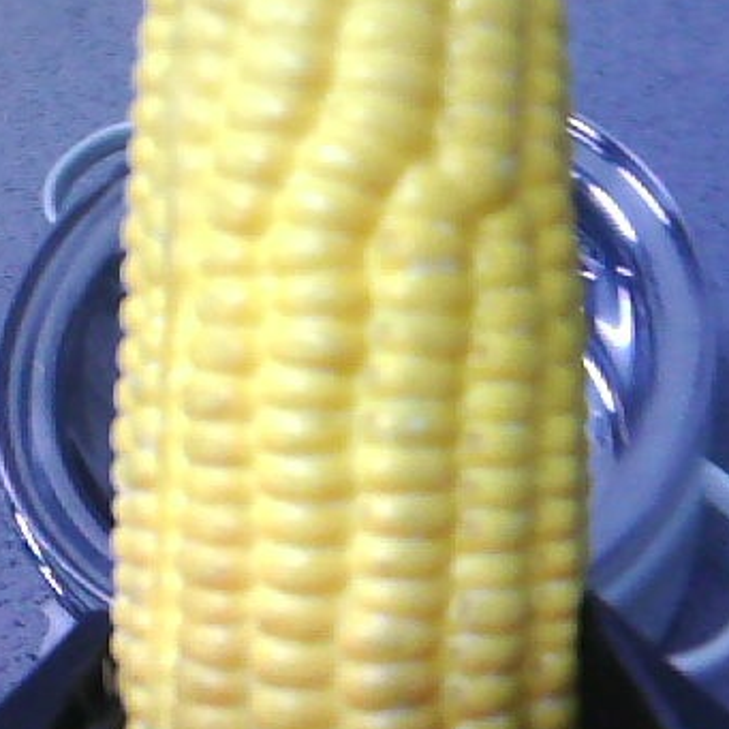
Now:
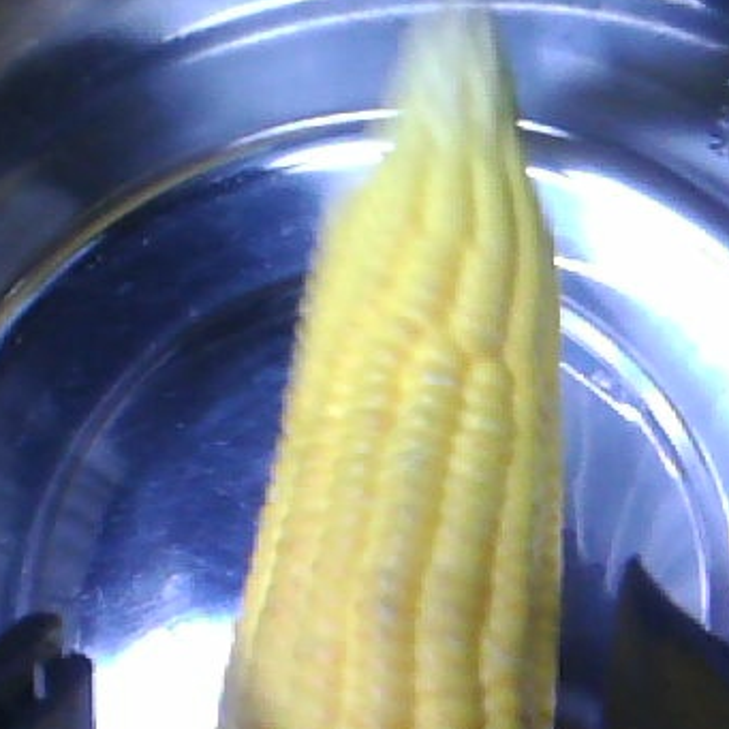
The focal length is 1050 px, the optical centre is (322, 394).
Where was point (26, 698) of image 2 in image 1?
on the gripper
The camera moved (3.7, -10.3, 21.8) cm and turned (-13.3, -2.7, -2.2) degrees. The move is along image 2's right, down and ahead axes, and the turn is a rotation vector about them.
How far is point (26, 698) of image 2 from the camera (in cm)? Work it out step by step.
In image 1: it moves with the camera, so can't triangulate
Depth ≈ 9.7 cm
